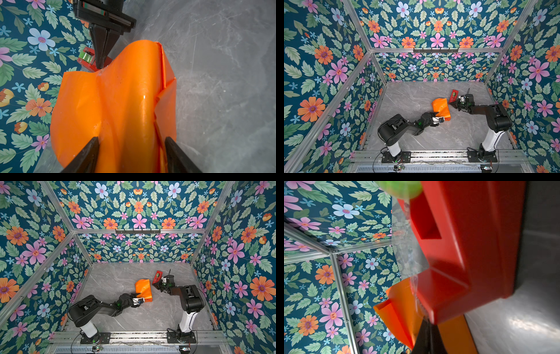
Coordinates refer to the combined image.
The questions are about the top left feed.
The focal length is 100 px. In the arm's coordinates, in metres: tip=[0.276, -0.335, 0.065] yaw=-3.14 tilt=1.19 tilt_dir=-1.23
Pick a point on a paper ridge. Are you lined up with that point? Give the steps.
Paper ridge: at (119, 97)
Going straight down, the gripper lands at: (131, 143)
Error right in the image ≈ 0.009 m (as if seen from straight overhead; perspective puts the point's pixel left of the landing spot)
Error up in the image ≈ 0.032 m
Image right, in the arm's axes = (cos(yaw), sin(yaw)) = (cos(-3.14), sin(-3.14)) = (-1.000, -0.002)
Image up, in the arm's axes = (-sin(yaw), cos(yaw)) = (0.002, -1.000)
Move = error right · image right + error up · image up = 0.009 · (-1.000, -0.002) + 0.032 · (0.002, -1.000) = (-0.009, -0.032) m
New position = tip + move = (0.276, -0.335) + (-0.009, -0.032) = (0.267, -0.367) m
Distance to move = √((-0.009)² + (-0.032)²) = 0.033 m
Lined up (within 0.02 m)? 0.033 ≥ 0.02, so no
